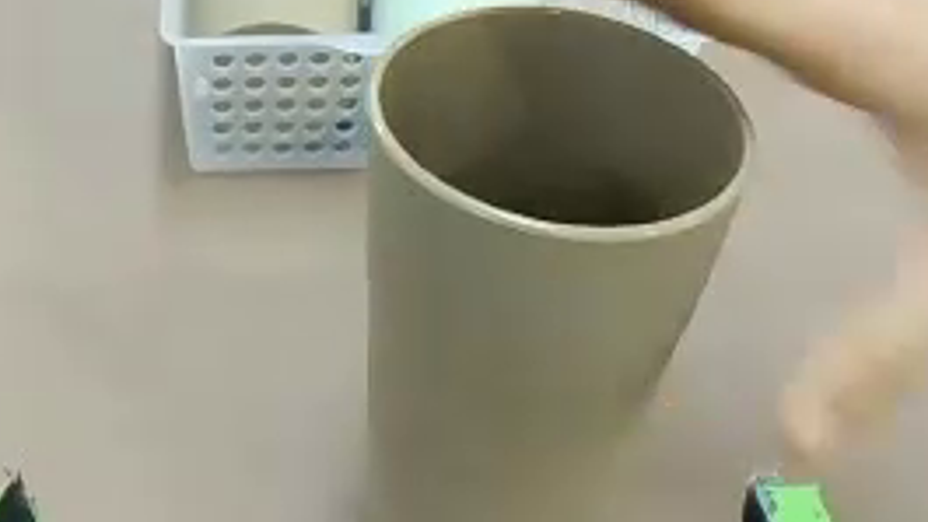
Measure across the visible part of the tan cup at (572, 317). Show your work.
Real size ≈ 7.1 cm
Endpoints: (371, 309), (686, 322)
Apparent size = √((686 - 371)² + (322 - 309)²) = 315 px
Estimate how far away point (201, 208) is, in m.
0.483
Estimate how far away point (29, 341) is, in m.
0.419
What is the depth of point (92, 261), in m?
0.454
